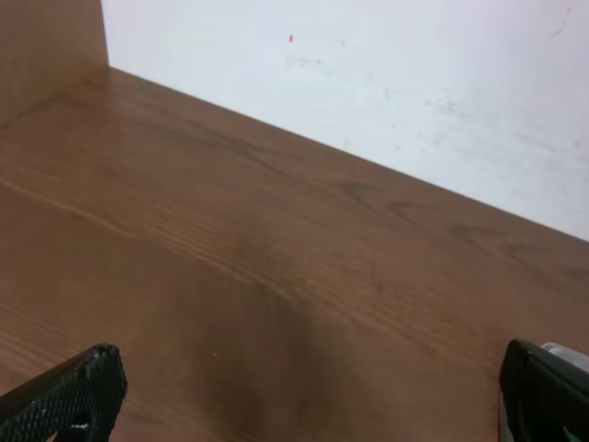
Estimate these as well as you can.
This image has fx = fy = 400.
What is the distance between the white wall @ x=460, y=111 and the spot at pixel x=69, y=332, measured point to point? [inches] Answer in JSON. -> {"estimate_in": 24.1}
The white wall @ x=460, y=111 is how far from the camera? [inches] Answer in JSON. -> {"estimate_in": 24.5}
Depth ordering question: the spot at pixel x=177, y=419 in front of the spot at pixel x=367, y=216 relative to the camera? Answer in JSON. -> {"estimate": true}
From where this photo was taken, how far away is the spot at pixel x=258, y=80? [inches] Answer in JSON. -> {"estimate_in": 27.9}
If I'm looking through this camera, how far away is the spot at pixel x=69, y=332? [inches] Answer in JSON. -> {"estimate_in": 16.5}
